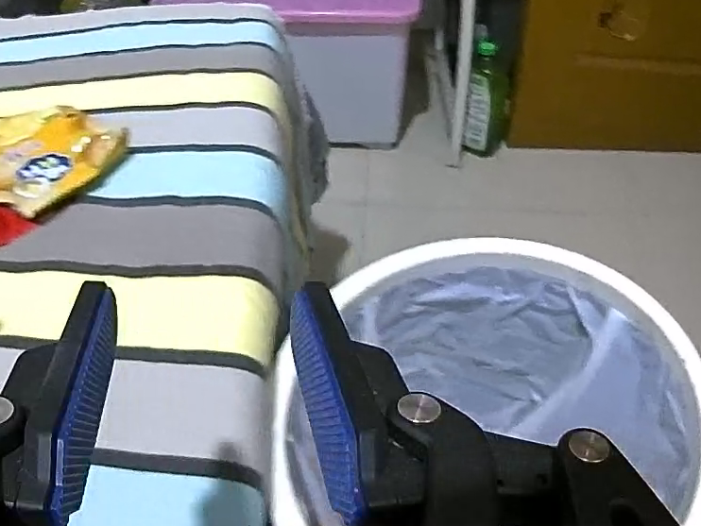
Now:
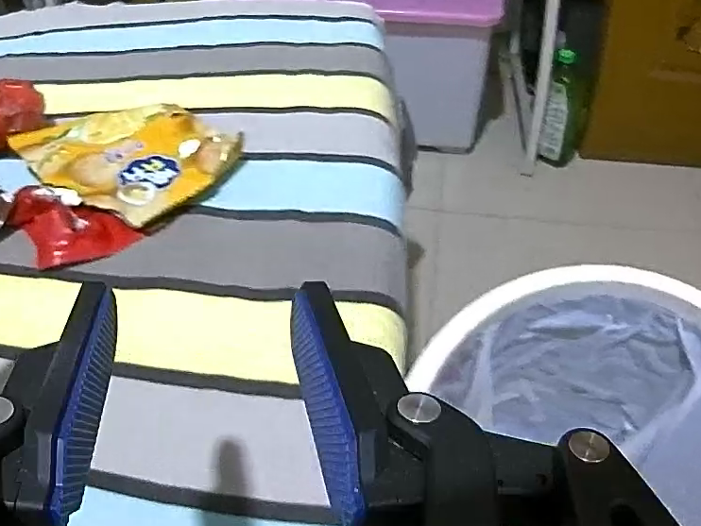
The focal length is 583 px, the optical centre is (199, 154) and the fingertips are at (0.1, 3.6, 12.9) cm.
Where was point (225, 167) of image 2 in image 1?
[111, 161]
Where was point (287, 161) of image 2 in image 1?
[170, 152]
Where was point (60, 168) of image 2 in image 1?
out of view
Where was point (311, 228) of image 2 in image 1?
[185, 211]
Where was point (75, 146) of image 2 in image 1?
out of view
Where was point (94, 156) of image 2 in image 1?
out of view
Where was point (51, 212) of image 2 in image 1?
out of view
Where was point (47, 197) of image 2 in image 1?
out of view
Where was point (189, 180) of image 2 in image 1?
[78, 174]
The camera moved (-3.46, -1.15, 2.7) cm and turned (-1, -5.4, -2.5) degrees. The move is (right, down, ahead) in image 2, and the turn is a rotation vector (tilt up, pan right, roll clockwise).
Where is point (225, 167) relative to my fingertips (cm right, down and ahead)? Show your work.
Same point in image 1: (111, 161)
Lens distortion: small
With the camera's turn undone = (111, 161) rotated by (1, 5.4, 2.5) degrees = (167, 148)
Disparity in x = 167 − 225 = -58 px
Pixels from centre = 167 − 199 = -32 px
Depth = (focal length × move right − pixels from centre × move ahead) ÷ disparity = (583 × (-3.46) − (-32) × 2.7) ÷ (-58) = (-2017.18 − (-86.4)) ÷ (-58) = -1930.78 ÷ (-58) = 33.3 cm
Right of the camera = (x − centre x) × depth ÷ focal length = (225 − 199) × 33.3 ÷ 583 = 1.5 cm
Down from the camera = (y − centre y) × depth ÷ focal length = (167 − 154) × 33.3 ÷ 583 = 0.7 cm
Offset = (right, down, depth) − fingertips = (1.5, 0.7, 33.3) − (0.1, 3.6, 12.9) = (1.4, -2.9, 20.4) cm
If I closed now, would that point be between the fingertips? no
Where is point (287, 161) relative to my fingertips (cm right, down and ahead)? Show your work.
Same point in image 1: (170, 152)
Lens distortion: small
With the camera's turn undone = (170, 152) rotated by (1, 5.4, 2.5) degrees = (225, 142)
Disparity in x = 225 − 287 = -62 px
Pixels from centre = 225 − 199 = 26 px
Depth = (focal length × move right − pixels from centre × move ahead) ÷ disparity = (583 × (-3.46) − 26 × 2.7) ÷ (-62) = (-2017.18 − 70.2) ÷ (-62) = -2087.38 ÷ (-62) = 33.7 cm
Right of the camera = (x − centre x) × depth ÷ focal length = (287 − 199) × 33.7 ÷ 583 = 5.1 cm
Down from the camera = (y − centre y) × depth ÷ focal length = (161 − 154) × 33.7 ÷ 583 = 0.4 cm
Offset = (right, down, depth) − fingertips = (5.1, 0.4, 33.7) − (0.1, 3.6, 12.9) = (5.0, -3.2, 20.8) cm
If I closed now, would that point be between the fingertips? no
